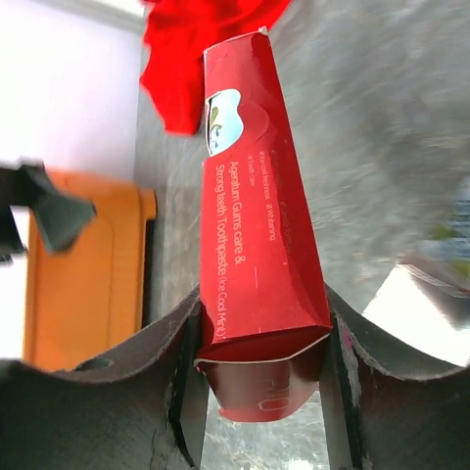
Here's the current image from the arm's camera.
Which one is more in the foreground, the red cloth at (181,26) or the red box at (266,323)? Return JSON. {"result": "red box"}
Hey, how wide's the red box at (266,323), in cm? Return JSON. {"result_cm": 3.8}
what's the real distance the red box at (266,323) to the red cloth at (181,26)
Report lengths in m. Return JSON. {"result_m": 0.389}
